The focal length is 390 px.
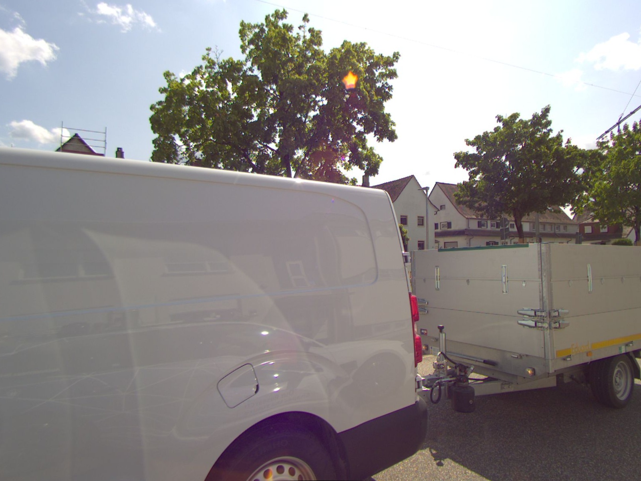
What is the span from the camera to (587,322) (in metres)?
3.42

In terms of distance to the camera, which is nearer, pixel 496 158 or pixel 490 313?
pixel 490 313

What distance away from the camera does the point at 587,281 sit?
350 cm

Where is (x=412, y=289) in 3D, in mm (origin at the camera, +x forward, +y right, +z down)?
(2308, 536, 276)

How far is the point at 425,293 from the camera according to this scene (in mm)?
2353

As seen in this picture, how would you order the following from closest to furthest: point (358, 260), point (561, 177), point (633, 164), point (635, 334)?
point (358, 260) < point (635, 334) < point (561, 177) < point (633, 164)

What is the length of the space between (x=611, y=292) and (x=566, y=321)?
0.83 m

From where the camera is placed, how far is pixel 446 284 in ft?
8.14

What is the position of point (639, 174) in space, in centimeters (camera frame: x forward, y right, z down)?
(2995, 2421, -484)

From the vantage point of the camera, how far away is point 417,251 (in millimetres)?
2413

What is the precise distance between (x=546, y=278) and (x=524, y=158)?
22119 millimetres

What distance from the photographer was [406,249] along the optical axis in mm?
2378

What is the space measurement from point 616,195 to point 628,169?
1892mm

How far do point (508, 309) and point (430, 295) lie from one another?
2.07 m

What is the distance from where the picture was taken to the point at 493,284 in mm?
4131

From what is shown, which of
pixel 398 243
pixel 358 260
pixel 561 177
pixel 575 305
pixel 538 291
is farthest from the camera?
pixel 561 177

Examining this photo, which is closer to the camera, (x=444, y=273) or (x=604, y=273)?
(x=444, y=273)

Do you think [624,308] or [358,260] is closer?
[358,260]

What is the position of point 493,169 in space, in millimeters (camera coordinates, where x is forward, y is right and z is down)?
(23853, 10472, -4102)

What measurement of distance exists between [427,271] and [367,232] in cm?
49

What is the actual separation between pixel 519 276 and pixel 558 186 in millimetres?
23358

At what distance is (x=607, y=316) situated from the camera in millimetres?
3785

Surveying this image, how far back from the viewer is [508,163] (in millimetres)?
24383
